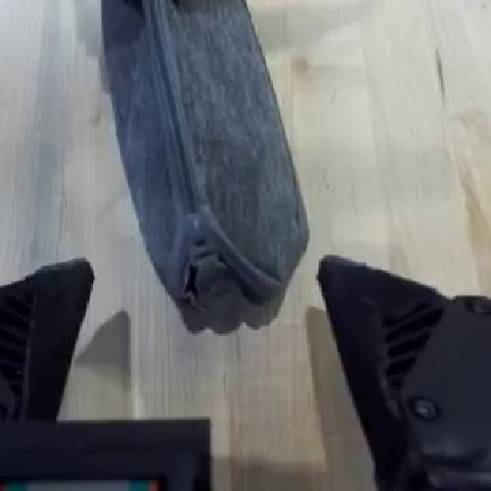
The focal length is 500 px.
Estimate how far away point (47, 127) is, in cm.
30.7
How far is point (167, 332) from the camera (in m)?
0.268
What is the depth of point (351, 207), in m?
0.282
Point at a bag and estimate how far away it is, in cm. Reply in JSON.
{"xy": [198, 117], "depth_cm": 21.7}
